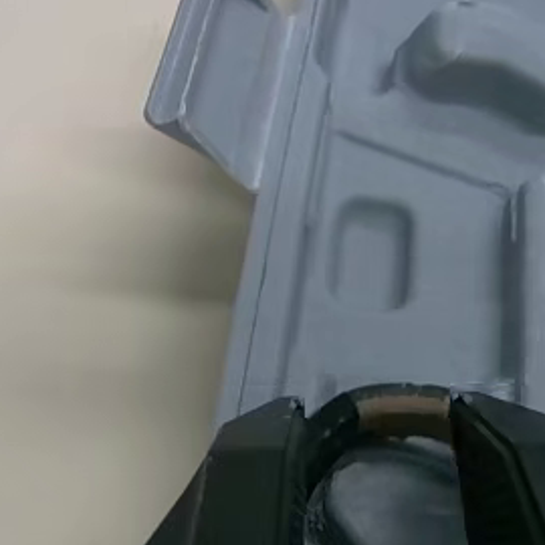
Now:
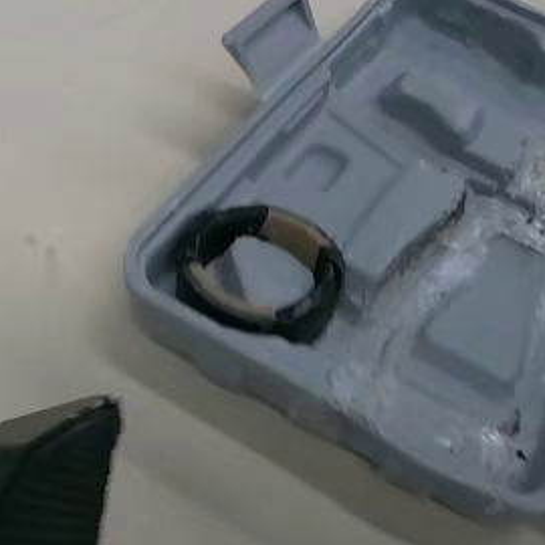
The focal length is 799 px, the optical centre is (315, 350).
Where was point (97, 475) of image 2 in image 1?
on the gripper
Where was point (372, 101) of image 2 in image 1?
[391, 83]
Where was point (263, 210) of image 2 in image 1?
[350, 407]
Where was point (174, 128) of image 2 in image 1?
[115, 261]
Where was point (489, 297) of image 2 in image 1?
out of view
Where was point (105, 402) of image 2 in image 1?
on the gripper
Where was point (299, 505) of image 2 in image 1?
out of view
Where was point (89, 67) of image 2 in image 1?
out of view
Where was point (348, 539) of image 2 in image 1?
out of view
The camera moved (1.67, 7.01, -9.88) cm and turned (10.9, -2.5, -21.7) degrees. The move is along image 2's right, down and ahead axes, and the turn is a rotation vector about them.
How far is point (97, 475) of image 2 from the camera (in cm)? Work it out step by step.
Match in image 1: it moves with the camera, so can't triangulate
Estimated depth ≈ 9.5 cm
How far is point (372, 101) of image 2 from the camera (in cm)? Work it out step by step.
Match in image 1: (391, 83)
Lens distortion: small
Corrected for the turn = (391, 83) rotated by (-10.9, 2.5, 21.7) degrees = (485, 290)
Parallax in y = 290 - 101 = 189 px
Pixels from centre = 290 - 350 = -60 px
Depth = (focal length * move down - pixels from centre * move ahead) / parallax = (799 * 7.01 - (-60) * (-9.88)) / 189 = (5600.99 - 592.8) / 189 = 5008.19 / 189 = 26.5 cm
